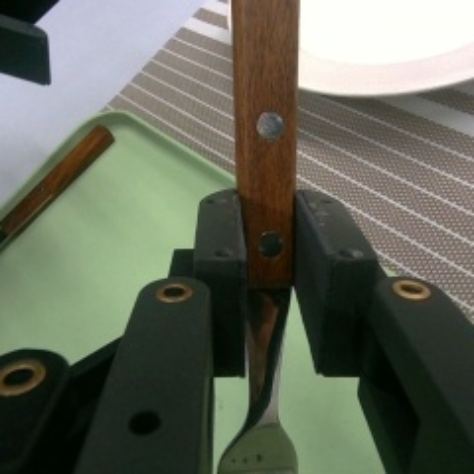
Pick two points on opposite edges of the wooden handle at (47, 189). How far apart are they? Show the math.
Actual span ≈ 9.7 cm
Edge pixels: (5, 232), (107, 130)
Apparent span = sqrt((107 - 5)^2 + (232 - 130)^2) = 144 px
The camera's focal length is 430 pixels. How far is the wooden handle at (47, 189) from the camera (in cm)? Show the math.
Distance = focal length * actual span / apparent span = 430 * 9.7 / 144 = 29.0 cm
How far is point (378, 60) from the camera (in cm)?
24.2
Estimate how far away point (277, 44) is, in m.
0.084
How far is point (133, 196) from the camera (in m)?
0.271
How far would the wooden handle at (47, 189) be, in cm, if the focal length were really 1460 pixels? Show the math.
Distance = focal length * actual span / apparent span = 1460 * 9.7 / 144 = 98.3 cm
